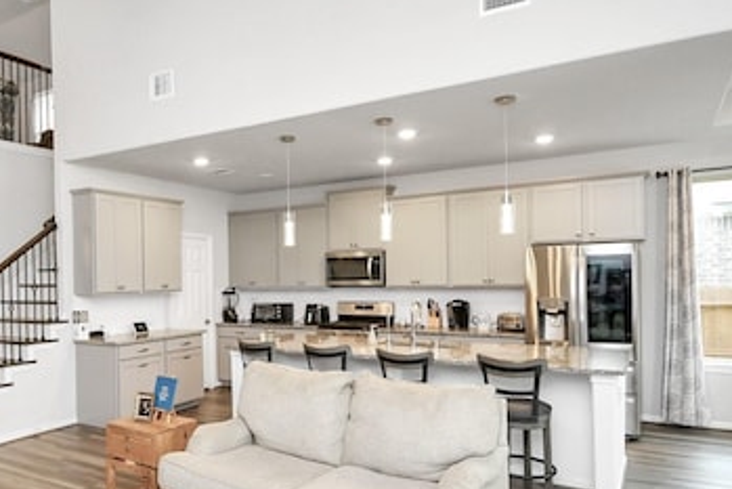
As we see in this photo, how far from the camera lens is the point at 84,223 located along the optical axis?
5751mm

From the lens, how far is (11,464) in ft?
13.9

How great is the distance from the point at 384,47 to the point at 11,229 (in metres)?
4.66

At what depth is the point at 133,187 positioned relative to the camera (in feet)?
21.5

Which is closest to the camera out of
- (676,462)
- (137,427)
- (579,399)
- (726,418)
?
(137,427)

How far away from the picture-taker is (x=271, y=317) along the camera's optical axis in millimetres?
7914

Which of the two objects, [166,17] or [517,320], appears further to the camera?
[517,320]

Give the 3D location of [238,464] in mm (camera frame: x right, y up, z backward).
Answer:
(-709, -1212, -3041)

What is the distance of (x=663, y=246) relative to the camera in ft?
21.6

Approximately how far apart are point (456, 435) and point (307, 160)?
3961 millimetres

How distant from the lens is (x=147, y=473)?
335 centimetres

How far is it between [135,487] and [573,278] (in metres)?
4.56

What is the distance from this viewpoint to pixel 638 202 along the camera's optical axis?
6383 millimetres

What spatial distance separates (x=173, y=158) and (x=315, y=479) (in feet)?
13.3

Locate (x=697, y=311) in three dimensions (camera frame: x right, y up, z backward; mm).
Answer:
(3100, -686, -6347)

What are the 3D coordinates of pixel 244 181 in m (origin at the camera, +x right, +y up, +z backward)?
(-1.63, 0.82, -7.51)

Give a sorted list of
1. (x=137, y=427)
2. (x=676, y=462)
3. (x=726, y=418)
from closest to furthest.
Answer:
(x=137, y=427) < (x=676, y=462) < (x=726, y=418)

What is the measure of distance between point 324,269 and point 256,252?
1077 millimetres

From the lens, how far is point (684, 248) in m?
6.40

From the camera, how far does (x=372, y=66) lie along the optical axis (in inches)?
169

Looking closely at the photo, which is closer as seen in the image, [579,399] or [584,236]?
[579,399]

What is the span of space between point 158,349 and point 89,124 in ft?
8.16
